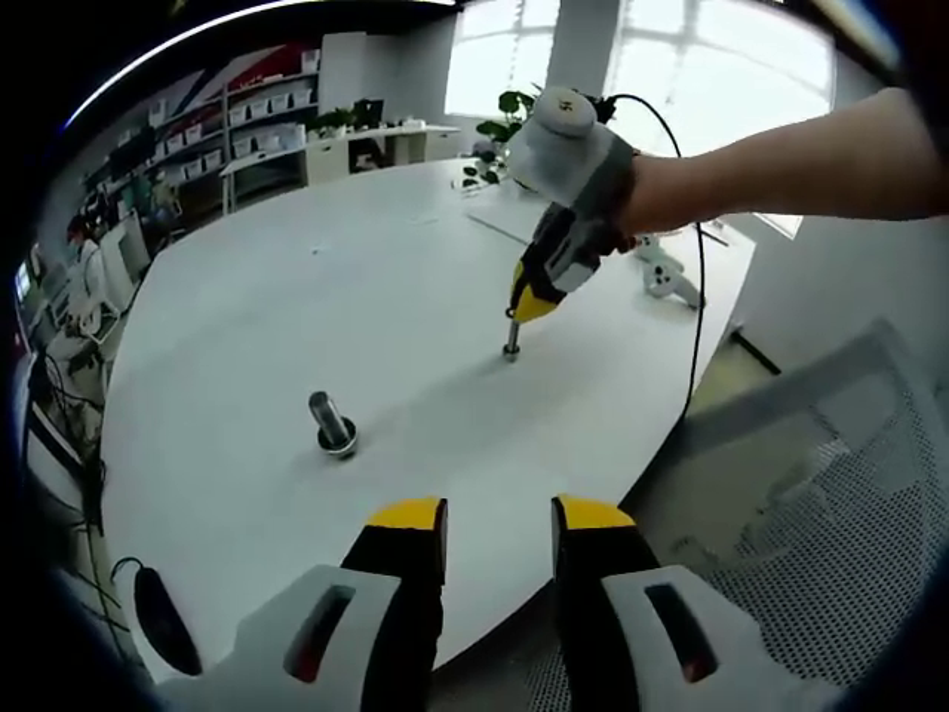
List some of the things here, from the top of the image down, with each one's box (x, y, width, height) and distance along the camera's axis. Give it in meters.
1. black monitor: [353, 99, 31, 29]; 2.588 m
2. white desk: [219, 125, 241, 90]; 2.850 m
3. white desk: [102, 162, 593, 504]; 0.303 m
4. white game controller: [633, 236, 70, 74]; 0.484 m

